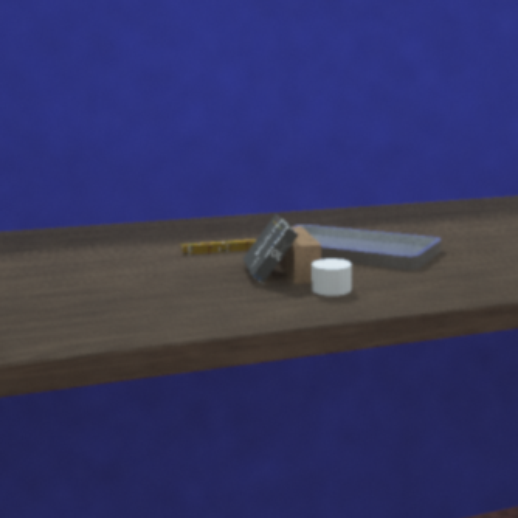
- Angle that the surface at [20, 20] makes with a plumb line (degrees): 0
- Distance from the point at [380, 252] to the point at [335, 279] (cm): 18
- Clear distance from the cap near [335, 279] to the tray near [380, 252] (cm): 9
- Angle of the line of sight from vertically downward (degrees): 76
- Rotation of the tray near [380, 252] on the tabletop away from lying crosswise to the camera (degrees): 31
